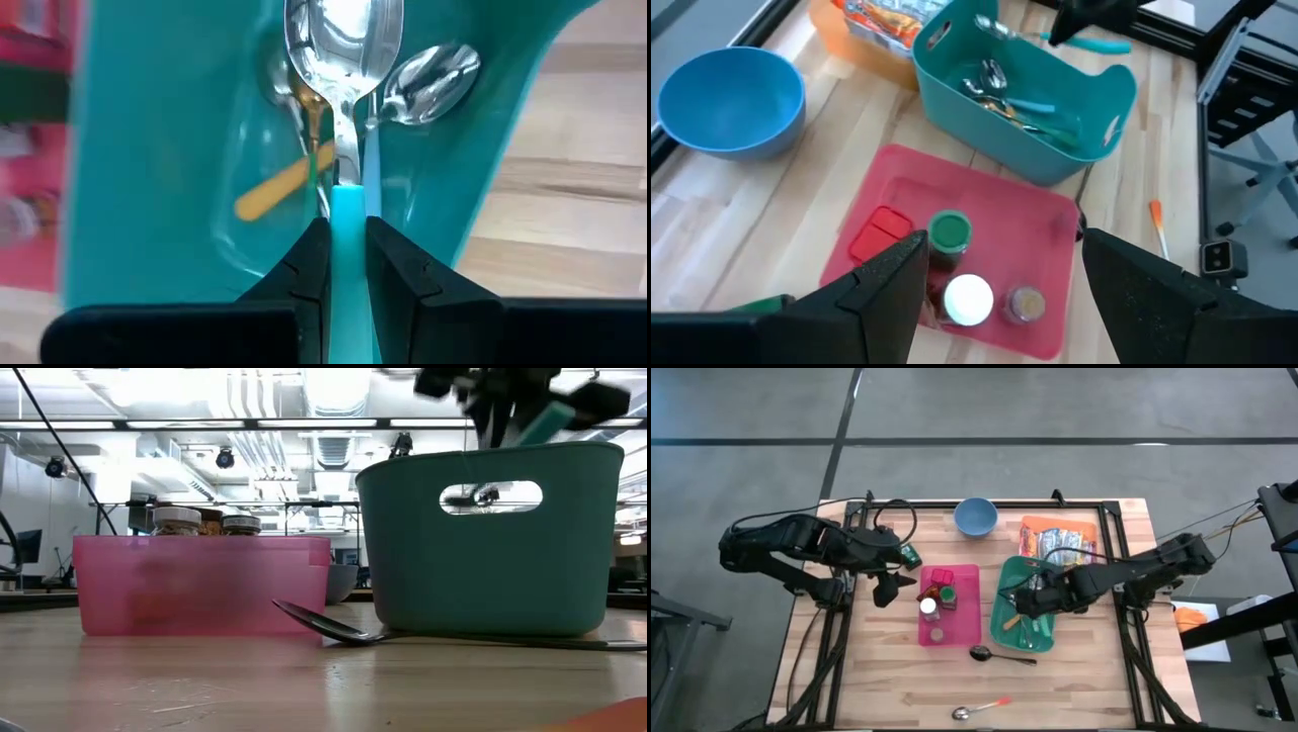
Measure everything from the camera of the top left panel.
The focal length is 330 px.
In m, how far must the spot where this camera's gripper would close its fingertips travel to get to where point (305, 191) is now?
0.133

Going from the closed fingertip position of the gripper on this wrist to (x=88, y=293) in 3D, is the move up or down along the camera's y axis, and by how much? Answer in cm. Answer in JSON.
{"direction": "down", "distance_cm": 4.4}

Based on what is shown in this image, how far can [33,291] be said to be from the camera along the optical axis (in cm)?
34.2

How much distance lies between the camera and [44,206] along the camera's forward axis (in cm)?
28.4

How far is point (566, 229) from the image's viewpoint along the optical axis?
0.734ft

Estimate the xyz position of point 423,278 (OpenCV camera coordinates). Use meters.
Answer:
(0.020, 0.020, 0.066)

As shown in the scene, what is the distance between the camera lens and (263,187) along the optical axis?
0.785 ft

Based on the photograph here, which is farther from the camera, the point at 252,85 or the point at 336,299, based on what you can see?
the point at 252,85

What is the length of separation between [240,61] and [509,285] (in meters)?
0.252

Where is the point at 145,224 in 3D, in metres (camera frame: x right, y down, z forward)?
(-0.107, 0.027, 0.199)

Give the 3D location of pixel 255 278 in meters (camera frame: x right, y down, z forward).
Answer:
(-0.052, 0.077, 0.257)

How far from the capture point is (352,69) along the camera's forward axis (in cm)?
13.5

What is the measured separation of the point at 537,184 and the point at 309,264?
0.692 ft

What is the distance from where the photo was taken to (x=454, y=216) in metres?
0.222

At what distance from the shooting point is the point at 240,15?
22.2cm

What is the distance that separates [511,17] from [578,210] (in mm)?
135

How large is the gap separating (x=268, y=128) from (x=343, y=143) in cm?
13.8

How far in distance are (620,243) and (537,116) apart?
0.339 ft

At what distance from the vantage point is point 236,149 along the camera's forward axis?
0.248m

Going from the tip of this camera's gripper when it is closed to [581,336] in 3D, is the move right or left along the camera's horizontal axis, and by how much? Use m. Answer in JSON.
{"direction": "right", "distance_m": 0.017}

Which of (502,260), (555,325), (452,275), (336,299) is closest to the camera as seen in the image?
(555,325)

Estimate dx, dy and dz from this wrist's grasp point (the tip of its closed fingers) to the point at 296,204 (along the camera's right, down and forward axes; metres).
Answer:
(-0.029, -0.001, 0.133)

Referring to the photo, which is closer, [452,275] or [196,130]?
[452,275]

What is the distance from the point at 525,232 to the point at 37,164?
423 millimetres

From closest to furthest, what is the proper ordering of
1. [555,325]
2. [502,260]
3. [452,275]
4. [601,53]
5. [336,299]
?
[555,325], [452,275], [336,299], [601,53], [502,260]

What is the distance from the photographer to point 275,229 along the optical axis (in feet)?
0.819

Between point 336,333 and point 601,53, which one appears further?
point 601,53
